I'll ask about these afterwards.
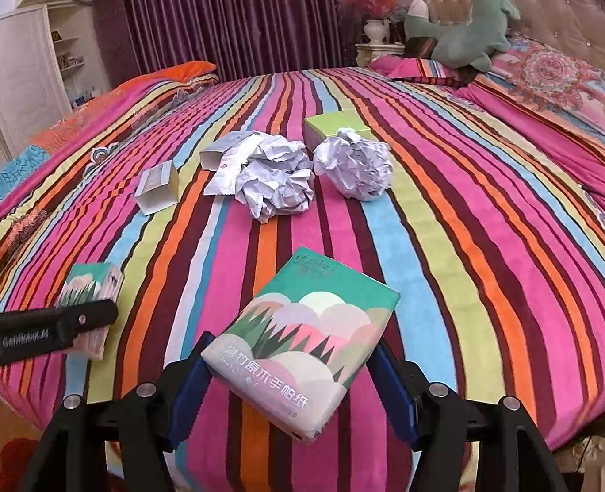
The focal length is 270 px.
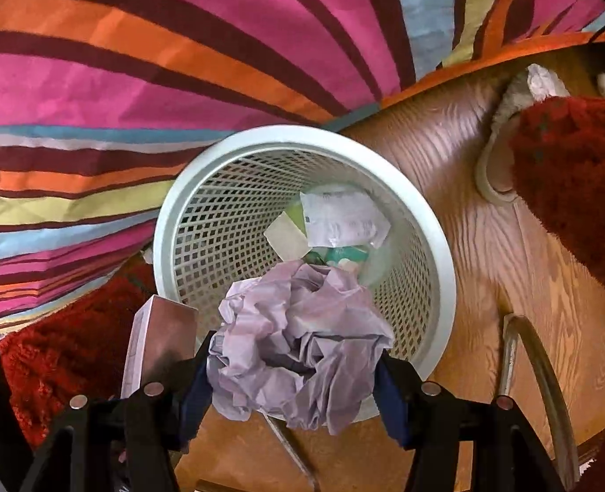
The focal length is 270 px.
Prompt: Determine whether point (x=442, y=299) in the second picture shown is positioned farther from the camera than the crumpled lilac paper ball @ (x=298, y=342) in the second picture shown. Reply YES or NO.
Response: YES

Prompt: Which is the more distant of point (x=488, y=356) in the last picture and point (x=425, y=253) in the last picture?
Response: Point (x=488, y=356) in the last picture

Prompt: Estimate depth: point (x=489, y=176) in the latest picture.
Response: 27.4 centimeters

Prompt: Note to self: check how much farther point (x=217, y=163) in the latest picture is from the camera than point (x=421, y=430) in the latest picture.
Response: 12.0 centimeters

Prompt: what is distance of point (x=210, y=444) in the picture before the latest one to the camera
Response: 11.9 centimeters

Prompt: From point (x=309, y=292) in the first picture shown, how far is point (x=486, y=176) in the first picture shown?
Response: 31.3 centimeters

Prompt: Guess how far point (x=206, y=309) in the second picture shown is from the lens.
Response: 25.9 centimeters

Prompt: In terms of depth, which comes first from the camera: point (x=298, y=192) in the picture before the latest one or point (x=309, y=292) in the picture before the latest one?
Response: Point (x=309, y=292) in the picture before the latest one

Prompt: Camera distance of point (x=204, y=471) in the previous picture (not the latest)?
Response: 10.9 centimeters

